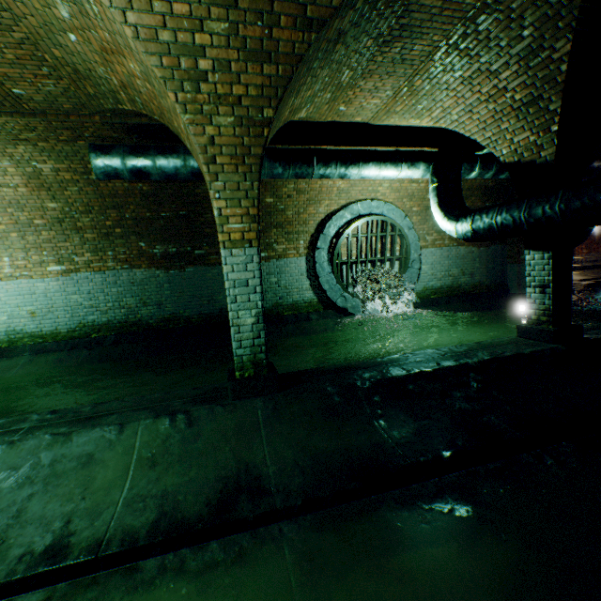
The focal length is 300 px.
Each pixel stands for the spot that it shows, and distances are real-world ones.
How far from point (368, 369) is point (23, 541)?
3.74 meters

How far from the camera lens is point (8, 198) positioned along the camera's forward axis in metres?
6.62

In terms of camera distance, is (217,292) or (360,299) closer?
(217,292)

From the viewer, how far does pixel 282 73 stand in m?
3.08

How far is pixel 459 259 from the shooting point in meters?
10.2

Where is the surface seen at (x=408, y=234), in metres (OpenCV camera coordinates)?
(3.33, -2.05, 9.30)

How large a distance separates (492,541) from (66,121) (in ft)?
24.9

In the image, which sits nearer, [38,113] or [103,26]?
[103,26]

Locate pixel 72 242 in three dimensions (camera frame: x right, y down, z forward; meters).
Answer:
(-5.57, -1.41, 7.35)

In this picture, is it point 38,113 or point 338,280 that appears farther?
point 338,280

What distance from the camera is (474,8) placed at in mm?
3533

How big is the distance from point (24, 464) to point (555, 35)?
288 inches

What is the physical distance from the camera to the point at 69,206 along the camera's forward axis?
701cm

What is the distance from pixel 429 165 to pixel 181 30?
18.7ft

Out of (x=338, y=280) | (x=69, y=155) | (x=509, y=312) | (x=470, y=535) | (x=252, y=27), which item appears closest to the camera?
(x=470, y=535)

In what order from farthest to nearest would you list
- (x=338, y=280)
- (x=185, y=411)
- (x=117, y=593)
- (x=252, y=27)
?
(x=338, y=280), (x=185, y=411), (x=252, y=27), (x=117, y=593)

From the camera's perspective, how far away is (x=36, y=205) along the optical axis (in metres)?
6.83

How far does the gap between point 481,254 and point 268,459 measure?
10.5 meters

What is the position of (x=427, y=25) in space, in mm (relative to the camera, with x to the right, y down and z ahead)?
(1584, -3419, 3740)

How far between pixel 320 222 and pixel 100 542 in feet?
26.3

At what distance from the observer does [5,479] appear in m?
2.71

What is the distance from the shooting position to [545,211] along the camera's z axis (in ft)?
14.0

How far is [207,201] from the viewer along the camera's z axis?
7711mm
